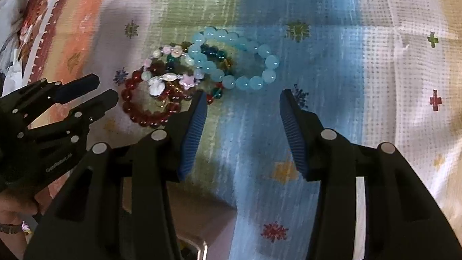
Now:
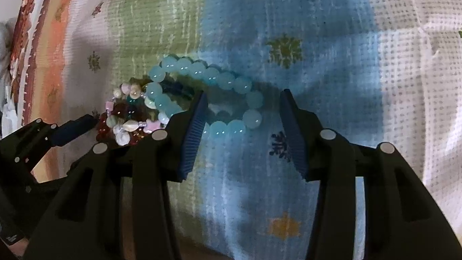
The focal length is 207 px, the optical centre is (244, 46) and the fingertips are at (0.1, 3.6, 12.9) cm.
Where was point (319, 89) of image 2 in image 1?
[320, 59]
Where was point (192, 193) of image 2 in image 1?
[212, 140]
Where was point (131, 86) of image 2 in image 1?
[173, 47]
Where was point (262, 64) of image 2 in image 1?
[280, 38]
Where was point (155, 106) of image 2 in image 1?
[194, 63]
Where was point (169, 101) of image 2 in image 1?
[206, 60]
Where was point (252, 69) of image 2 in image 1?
[272, 40]
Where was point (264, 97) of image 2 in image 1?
[279, 60]
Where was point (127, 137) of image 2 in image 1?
[163, 86]
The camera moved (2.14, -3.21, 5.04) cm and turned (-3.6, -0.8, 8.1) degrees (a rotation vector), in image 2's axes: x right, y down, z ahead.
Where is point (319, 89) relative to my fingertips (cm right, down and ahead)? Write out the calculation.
In image 1: (320, 59)
Lens distortion: small
Corrected for the turn = (320, 59) rotated by (3.6, 0.8, -8.1) degrees = (323, 35)
Shift in y = 35 − 89 = -54 px
Pixels from centre = 35 − 46 = -11 px
Depth = (focal length × move down − pixels from centre × move ahead) / shift = (207 × (-3.21) − (-11) × 5.04) / (-54) = (-664.47 − (-55.44)) / (-54) = -609.03 / (-54) = 11.3 cm
Right of the camera ≈ 4.4 cm
Down from the camera ≈ 2.5 cm
From the fingertips = (right, down, depth) − fingertips = (4.4, 2.5, 11.3) − (0.1, 3.6, 12.9) = (4.3, -1.1, -1.6) cm
Would closing now pinch that exact spot? maybe
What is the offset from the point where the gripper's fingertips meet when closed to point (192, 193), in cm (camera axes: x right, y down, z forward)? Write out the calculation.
In image 1: (212, 140)
Lens distortion: too large to triangulate
Depth ≈ 11.6 cm
Right of the camera ≈ -3.7 cm
Down from the camera ≈ 10.5 cm
From the fingertips = (right, down, depth) − fingertips = (-3.7, 10.5, 11.6) − (0.1, 3.6, 12.9) = (-3.8, 6.9, -1.3) cm
Would closing now pinch that exact spot? no
